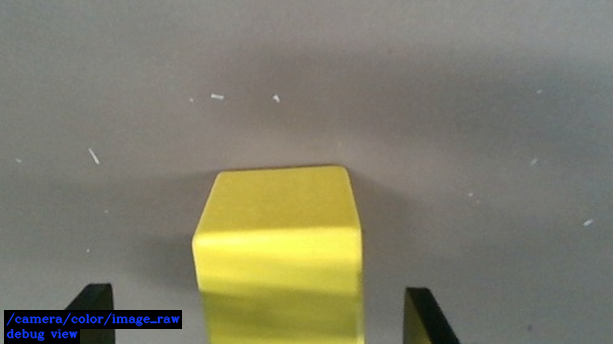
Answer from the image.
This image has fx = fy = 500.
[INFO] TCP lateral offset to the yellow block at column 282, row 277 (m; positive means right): 0.007
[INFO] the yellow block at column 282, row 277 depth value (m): 0.143
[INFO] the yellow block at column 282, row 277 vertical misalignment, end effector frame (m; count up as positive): 0.016
